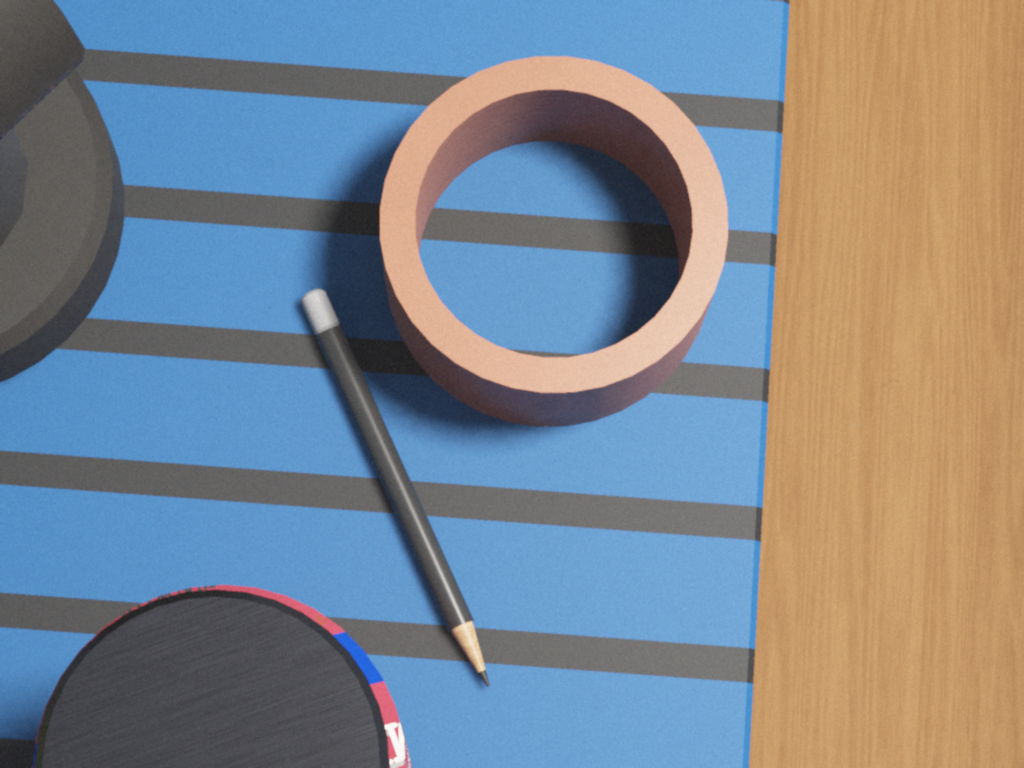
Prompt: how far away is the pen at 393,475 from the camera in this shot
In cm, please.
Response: 75.2

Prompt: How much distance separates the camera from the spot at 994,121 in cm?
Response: 143.0

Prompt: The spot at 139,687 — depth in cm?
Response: 60.9

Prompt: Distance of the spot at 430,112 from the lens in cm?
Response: 73.2

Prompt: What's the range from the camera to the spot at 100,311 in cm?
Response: 76.8

